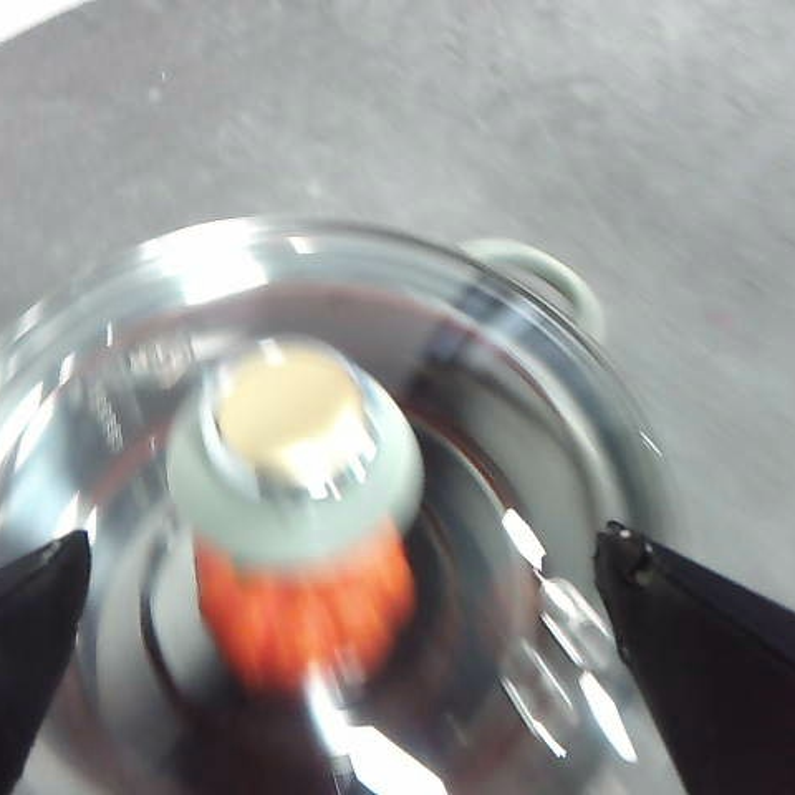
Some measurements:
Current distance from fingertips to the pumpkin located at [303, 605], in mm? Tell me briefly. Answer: The distance from the fingertips to the pumpkin located at [303, 605] is 136 mm.
